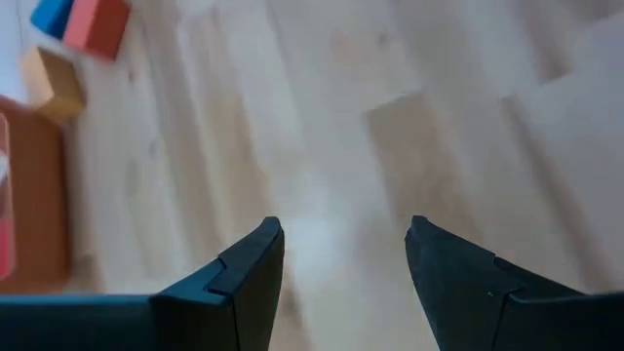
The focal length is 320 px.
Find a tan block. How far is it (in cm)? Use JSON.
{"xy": [53, 86], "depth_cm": 28.7}
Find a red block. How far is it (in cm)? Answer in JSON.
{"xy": [98, 18], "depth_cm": 28.3}
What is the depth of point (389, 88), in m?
0.234
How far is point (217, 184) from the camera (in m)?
0.263
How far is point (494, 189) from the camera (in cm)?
20.8
